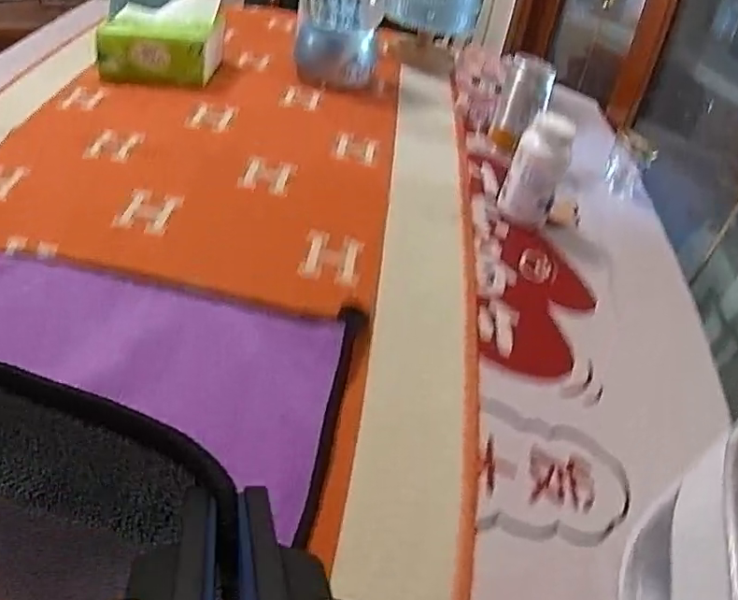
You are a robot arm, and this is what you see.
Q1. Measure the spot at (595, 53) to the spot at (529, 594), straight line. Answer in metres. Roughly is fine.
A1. Approx. 1.13 m.

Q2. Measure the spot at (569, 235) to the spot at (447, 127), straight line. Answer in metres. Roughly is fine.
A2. Approx. 0.20 m.

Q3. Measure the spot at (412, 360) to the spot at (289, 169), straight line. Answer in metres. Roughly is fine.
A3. Approx. 0.23 m.

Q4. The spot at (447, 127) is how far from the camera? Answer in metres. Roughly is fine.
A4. Approx. 0.65 m.

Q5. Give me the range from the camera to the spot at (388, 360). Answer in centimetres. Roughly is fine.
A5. Approx. 37 cm.

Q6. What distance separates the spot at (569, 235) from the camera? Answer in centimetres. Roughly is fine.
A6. Approx. 55 cm.

